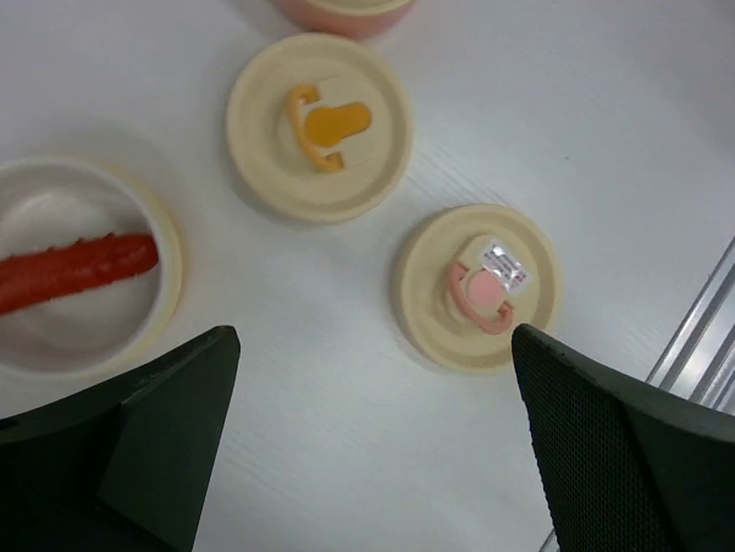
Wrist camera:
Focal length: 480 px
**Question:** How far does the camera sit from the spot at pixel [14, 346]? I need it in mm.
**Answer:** 249 mm

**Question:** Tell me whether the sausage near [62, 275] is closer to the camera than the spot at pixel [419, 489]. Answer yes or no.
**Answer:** yes

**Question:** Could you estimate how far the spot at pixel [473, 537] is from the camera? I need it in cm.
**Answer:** 34.3 cm

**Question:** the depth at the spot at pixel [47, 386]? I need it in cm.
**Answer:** 28.1 cm

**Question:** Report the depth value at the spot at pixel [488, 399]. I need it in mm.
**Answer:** 341 mm

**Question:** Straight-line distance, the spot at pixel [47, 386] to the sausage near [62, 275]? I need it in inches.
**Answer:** 3.3 in

